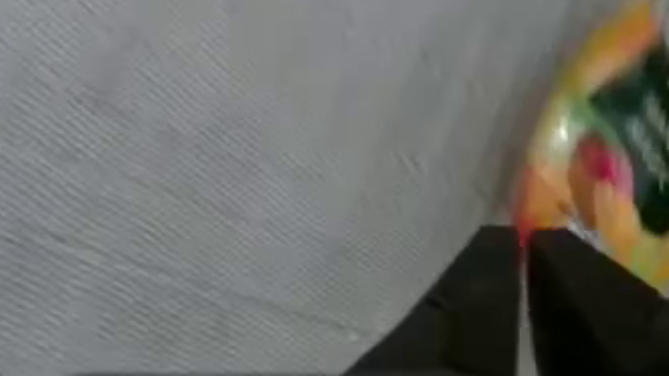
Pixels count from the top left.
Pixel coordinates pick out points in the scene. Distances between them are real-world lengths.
Question: How far off is the point at column 496, row 59 from the point at column 609, row 336? Tell me briefly.
Answer: The distance is about 3 inches.

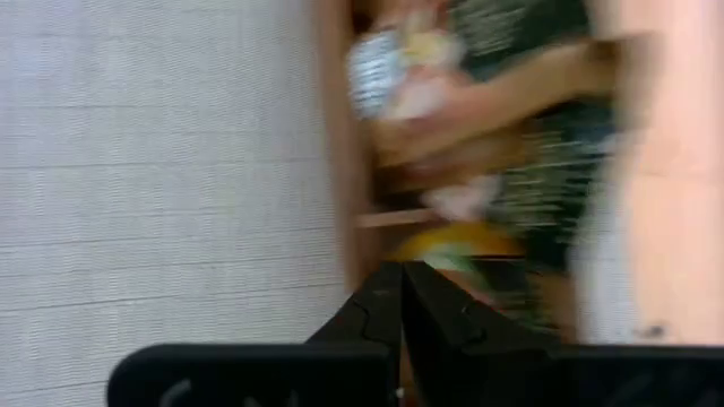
Question: How far off is the point at column 22, row 276 from the point at column 681, row 143? Tell me briefly.
Answer: The distance is about 12 inches.

